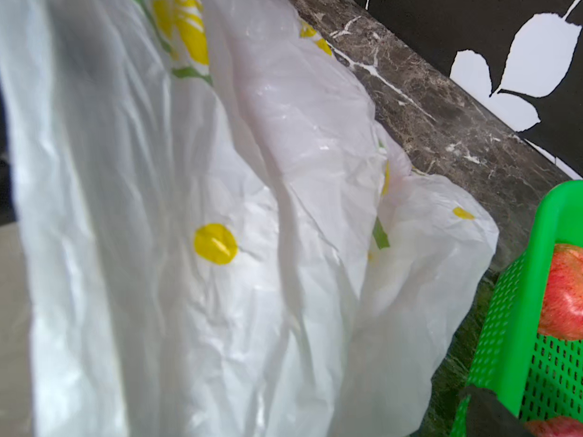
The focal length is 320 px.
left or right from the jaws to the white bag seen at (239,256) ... left
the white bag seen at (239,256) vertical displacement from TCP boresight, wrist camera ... up: 1.3 inches
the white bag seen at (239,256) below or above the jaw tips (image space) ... above
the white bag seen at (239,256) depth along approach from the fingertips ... 1.0 inches
